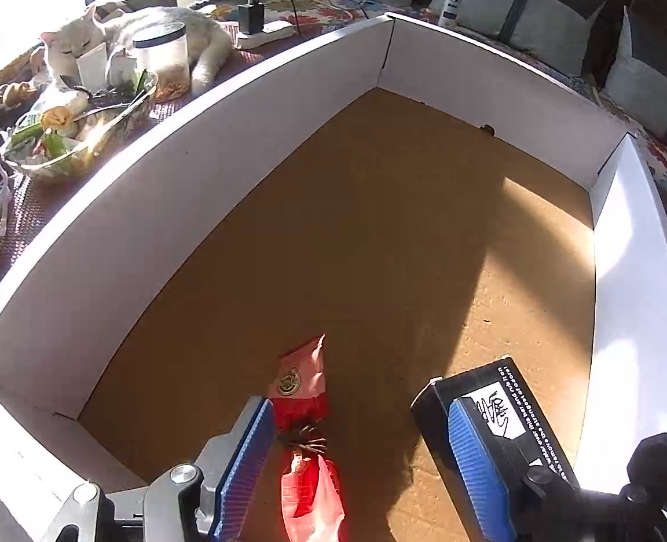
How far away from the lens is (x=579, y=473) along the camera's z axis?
6.14 inches

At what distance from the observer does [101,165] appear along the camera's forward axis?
356mm

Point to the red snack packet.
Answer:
[312,500]

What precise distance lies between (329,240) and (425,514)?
0.182 metres

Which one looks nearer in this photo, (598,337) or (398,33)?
(598,337)

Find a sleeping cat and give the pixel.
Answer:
(76, 44)

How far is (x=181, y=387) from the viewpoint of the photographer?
0.587ft

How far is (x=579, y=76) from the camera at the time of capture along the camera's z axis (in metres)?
0.884

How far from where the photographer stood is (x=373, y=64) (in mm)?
342

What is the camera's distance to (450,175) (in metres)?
0.304

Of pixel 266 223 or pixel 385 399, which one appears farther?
pixel 266 223

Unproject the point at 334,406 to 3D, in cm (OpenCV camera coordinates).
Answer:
(0.0, 7.3, 18.3)

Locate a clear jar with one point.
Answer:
(164, 61)

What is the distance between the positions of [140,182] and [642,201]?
13.68 inches

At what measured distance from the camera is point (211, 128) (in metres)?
0.189

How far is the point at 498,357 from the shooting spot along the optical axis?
20.8cm

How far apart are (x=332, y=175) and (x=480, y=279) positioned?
14.2 centimetres

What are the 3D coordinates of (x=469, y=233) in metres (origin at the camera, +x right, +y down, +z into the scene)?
(0.106, -0.032, 0.266)

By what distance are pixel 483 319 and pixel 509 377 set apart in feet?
0.209

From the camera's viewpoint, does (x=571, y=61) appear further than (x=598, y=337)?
Yes
